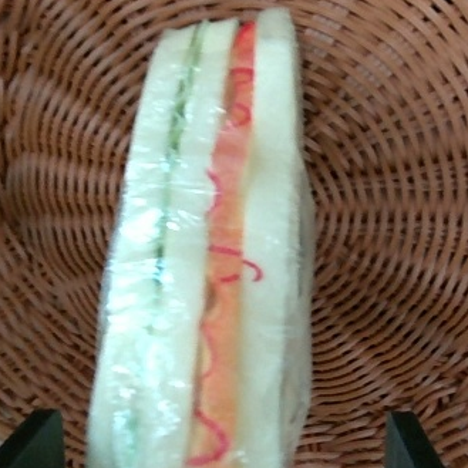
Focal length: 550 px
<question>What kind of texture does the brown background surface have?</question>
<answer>Woven, like wicker</answer>
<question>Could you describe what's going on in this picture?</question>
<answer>A sandwich in clear plastic wrapping sits on a brown woven wicker surface, seen from above. It has white bread with a green layer and an orange-red layer of filling, and red squiggly marks run along it. Two dark gripper tips show at the bottom corners.</answer>
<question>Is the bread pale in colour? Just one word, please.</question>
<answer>Yes</answer>
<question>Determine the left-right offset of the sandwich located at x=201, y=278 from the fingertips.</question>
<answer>Left: 0.2 in.</answer>
